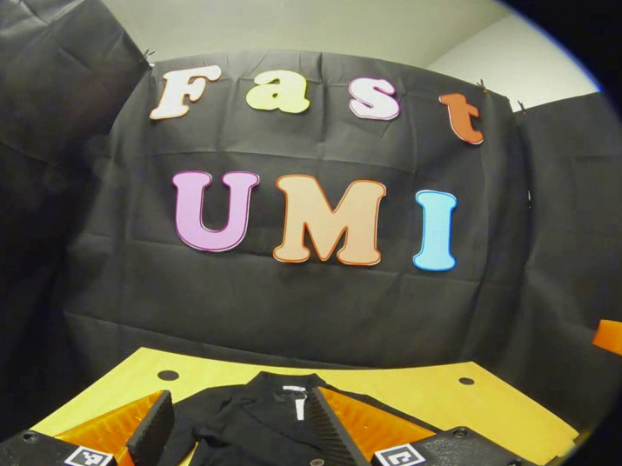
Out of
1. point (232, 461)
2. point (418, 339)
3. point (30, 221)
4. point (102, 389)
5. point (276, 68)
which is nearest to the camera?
point (232, 461)

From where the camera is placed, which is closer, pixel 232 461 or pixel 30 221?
pixel 232 461

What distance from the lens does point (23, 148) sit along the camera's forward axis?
0.375 m

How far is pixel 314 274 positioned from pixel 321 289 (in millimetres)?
58

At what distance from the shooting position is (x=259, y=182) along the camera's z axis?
0.856 m

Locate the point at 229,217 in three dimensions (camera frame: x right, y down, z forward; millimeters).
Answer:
(-255, -57, 843)

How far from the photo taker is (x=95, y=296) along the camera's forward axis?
2.348ft

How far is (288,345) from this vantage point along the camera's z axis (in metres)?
0.795

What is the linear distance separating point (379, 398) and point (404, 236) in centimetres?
52.1

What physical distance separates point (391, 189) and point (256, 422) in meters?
0.785

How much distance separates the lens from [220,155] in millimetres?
866

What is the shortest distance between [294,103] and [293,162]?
273mm

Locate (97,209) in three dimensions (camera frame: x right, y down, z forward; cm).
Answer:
(-73.8, -11.7, 76.0)

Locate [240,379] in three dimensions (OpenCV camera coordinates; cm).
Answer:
(-14.9, 39.1, 54.8)

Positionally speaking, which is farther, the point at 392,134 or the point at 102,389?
the point at 392,134

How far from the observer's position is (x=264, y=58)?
0.929 metres

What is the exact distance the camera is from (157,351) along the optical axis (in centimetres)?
59.3

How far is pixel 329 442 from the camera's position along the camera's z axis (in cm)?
9.0

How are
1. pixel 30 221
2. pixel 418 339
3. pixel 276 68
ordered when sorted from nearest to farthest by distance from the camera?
pixel 30 221
pixel 418 339
pixel 276 68

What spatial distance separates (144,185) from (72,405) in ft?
2.688

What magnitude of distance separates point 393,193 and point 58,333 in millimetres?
1258

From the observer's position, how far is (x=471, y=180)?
0.840 metres

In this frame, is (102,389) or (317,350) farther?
(317,350)
